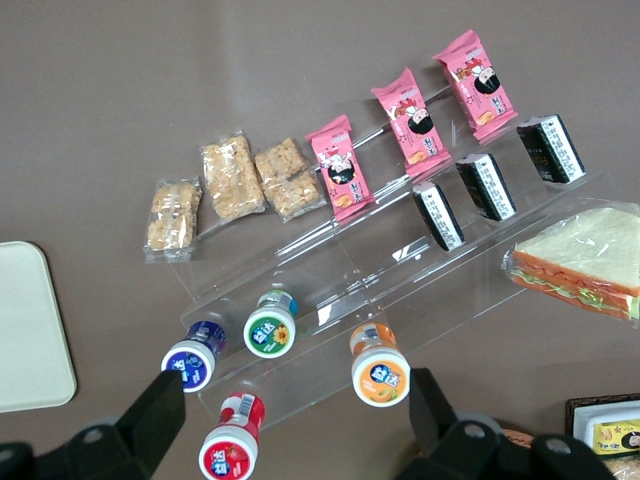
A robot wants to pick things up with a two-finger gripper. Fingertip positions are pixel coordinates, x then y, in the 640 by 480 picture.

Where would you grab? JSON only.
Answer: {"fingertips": [[516, 160], [578, 141]]}

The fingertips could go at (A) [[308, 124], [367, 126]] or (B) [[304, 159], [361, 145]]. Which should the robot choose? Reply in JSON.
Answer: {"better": "B", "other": "slips"}

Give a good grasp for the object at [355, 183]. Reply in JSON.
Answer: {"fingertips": [[317, 181], [364, 163]]}

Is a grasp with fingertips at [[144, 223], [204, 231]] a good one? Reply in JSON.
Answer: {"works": true}

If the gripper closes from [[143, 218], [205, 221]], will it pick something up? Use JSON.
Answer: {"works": true}

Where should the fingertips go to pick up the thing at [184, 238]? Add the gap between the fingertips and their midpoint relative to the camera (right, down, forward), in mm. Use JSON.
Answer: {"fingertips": [[144, 218], [203, 223]], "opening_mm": 86, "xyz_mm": [-214, -28, 549]}

